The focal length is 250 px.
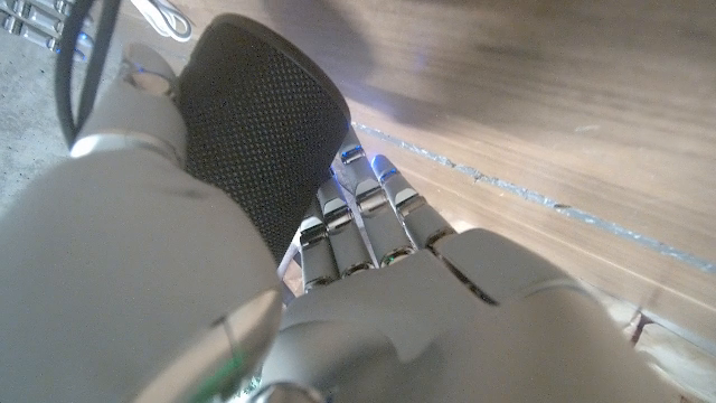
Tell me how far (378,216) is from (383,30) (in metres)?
0.073

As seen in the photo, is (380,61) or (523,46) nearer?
(523,46)

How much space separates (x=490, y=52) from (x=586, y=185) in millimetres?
97

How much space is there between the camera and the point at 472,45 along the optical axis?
0.091 m

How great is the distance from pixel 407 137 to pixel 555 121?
11.2cm

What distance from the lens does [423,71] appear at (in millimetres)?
118

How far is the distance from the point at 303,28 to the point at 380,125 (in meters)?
0.096

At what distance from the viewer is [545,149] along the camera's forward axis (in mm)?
125

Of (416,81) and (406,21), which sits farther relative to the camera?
(416,81)

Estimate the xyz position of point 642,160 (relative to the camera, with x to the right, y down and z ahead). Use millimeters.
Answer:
(113, -17, 98)

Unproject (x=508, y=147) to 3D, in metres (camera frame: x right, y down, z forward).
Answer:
(0.087, -0.031, 0.140)

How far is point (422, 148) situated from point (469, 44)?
0.124 metres

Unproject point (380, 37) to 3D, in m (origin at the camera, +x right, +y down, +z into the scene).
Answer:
(0.013, -0.070, 0.112)

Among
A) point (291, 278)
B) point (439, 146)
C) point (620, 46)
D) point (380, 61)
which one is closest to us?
point (620, 46)

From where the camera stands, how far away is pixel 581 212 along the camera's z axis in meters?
0.166

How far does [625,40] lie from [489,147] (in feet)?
0.288

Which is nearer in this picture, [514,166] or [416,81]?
[416,81]

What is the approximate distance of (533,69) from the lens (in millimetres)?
87

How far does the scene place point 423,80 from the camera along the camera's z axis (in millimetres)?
125

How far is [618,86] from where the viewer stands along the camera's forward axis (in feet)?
0.252

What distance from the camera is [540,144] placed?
0.123 metres

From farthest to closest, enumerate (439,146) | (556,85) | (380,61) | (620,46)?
1. (439,146)
2. (380,61)
3. (556,85)
4. (620,46)

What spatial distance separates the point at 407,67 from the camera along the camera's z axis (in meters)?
0.122
